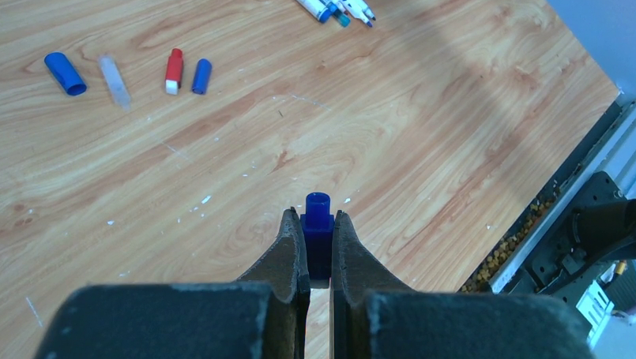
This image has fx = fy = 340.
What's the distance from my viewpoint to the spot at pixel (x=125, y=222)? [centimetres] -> Estimated at 26.0 centimetres.
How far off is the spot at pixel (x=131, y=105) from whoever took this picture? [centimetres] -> About 28.5 centimetres.
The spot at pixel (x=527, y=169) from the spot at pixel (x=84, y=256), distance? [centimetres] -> I'd say 45.4 centimetres.
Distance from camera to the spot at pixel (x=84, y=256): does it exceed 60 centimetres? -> no
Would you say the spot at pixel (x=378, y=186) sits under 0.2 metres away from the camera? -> no
